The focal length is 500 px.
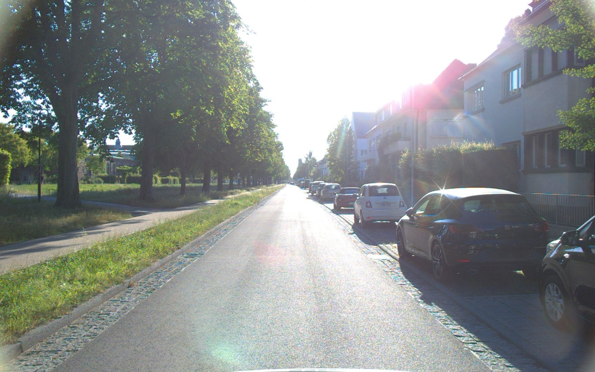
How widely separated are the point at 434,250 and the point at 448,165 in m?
14.9

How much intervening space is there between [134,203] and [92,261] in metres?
19.0

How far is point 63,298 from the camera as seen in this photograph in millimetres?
6155

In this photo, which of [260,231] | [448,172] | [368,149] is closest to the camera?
[260,231]

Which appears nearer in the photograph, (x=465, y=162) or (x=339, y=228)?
(x=339, y=228)

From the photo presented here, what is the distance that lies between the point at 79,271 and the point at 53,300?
176cm

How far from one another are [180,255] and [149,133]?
18297 mm

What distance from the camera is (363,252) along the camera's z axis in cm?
1161

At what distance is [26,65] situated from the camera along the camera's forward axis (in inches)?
649

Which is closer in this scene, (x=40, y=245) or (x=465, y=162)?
(x=40, y=245)

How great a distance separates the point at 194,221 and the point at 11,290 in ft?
38.1

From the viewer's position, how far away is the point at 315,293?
284 inches

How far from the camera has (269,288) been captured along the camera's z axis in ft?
24.5

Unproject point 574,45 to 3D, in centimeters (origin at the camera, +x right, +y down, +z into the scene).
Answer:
(503, -242, 927)

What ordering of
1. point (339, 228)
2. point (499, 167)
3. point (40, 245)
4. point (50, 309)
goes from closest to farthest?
point (50, 309) → point (40, 245) → point (339, 228) → point (499, 167)

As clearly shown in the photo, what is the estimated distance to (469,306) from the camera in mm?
6488

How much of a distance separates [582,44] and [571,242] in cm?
585

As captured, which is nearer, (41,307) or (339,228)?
(41,307)

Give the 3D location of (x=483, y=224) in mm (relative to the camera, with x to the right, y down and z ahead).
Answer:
(2747, 604, 7582)

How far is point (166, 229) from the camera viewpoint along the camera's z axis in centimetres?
1419

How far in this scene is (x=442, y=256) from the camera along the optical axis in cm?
814

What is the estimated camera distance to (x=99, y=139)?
28157mm

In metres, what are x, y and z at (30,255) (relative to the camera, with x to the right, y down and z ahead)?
(-5.32, 1.35, 9.79)
